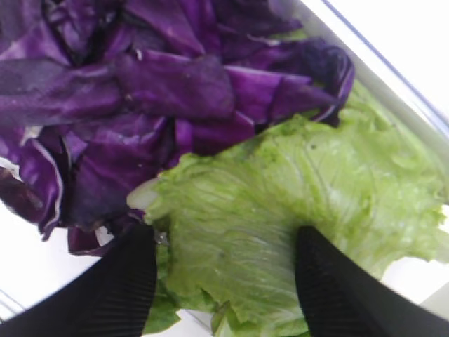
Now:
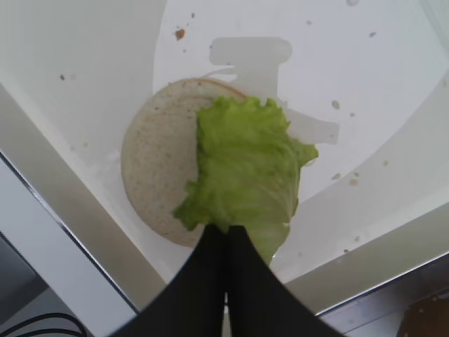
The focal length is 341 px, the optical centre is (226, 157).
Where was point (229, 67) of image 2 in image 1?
out of view
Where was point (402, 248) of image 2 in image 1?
out of view
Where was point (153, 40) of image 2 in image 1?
out of view
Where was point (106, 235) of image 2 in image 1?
out of view
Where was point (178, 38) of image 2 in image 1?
out of view
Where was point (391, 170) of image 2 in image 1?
out of view
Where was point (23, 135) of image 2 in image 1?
out of view
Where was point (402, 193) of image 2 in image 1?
out of view
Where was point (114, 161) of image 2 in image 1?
out of view
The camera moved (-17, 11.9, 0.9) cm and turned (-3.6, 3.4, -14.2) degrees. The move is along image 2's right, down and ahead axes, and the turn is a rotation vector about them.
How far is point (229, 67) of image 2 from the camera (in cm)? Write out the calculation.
Match in image 1: out of view, so can't triangulate
Depth by eye ≈ 17.3 cm
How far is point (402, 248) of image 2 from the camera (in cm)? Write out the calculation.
Match in image 1: out of view, so can't triangulate
Depth by eye ≈ 18.4 cm
